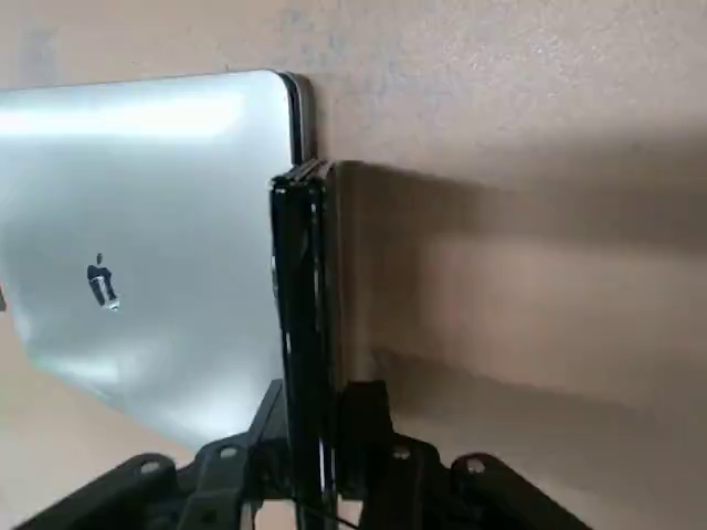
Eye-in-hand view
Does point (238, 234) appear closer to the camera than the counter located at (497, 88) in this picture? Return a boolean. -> False
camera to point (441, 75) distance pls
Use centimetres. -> 13
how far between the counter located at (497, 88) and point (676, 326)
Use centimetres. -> 9
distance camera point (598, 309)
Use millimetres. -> 129
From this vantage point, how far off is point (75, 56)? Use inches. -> 9
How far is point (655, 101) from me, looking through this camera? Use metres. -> 0.11
